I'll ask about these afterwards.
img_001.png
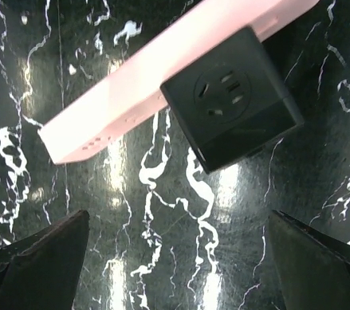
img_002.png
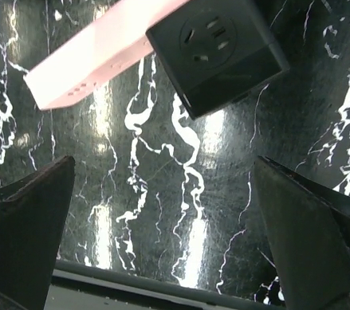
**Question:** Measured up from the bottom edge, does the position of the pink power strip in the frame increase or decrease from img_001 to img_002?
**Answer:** Increase.

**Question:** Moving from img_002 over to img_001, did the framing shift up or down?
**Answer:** Up.

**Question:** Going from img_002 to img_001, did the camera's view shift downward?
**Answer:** No.

